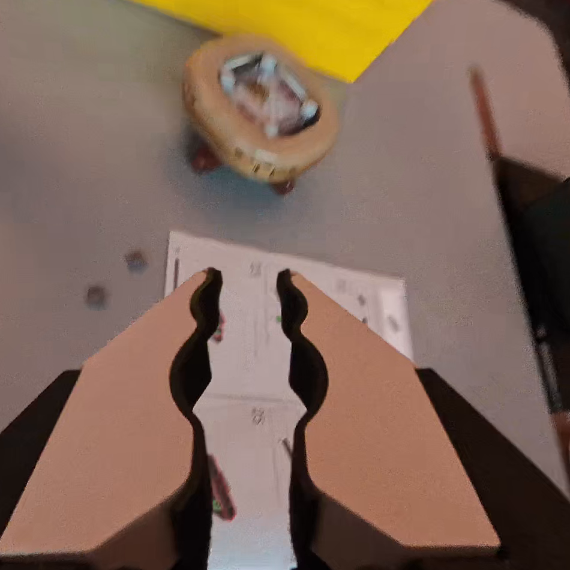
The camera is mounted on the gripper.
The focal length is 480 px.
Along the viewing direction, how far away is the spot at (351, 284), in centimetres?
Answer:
around 34.3cm
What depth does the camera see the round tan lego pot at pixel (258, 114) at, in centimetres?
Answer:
around 30.7cm
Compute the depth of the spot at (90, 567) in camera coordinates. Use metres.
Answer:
around 0.059m
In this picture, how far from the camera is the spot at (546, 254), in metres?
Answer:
around 0.450m
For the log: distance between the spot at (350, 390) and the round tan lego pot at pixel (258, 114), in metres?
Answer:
around 0.252m
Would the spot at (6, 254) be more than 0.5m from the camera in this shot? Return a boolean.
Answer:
false
